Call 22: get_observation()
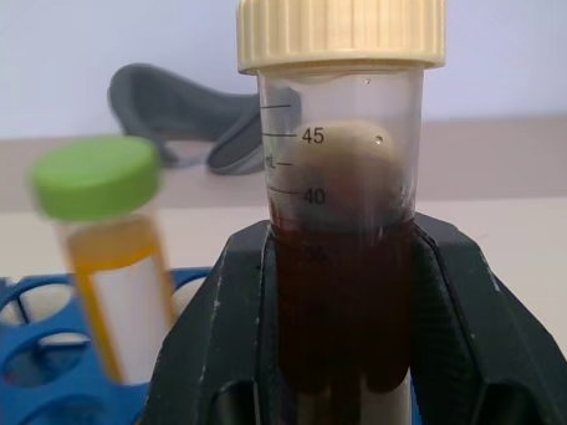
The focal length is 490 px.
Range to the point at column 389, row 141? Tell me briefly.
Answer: 7.1 cm, roughly.
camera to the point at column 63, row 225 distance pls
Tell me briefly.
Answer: Its depth is about 13.8 cm.
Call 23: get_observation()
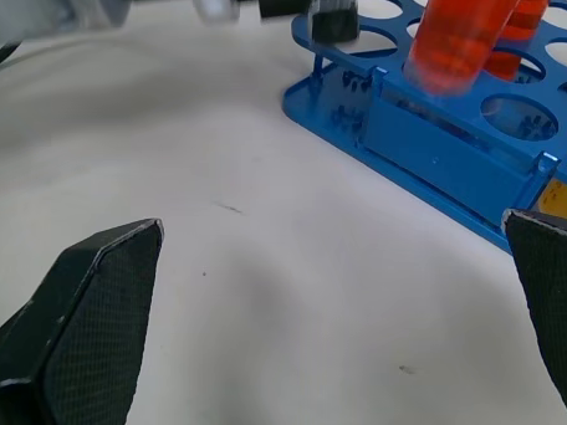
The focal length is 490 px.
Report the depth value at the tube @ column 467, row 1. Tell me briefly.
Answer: About 16.3 cm.
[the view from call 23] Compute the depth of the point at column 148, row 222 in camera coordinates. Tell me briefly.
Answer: Depth: 9.7 cm.
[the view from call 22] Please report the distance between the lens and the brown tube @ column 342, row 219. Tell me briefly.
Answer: Depth: 7.2 cm.
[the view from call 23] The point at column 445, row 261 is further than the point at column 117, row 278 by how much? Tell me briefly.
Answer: It's 10.7 cm deeper.
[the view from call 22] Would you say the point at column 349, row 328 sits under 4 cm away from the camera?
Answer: no
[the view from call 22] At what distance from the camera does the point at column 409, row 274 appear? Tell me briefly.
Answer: The camera is 8.0 cm from the point at column 409, row 274.
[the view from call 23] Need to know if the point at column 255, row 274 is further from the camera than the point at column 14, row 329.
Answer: yes
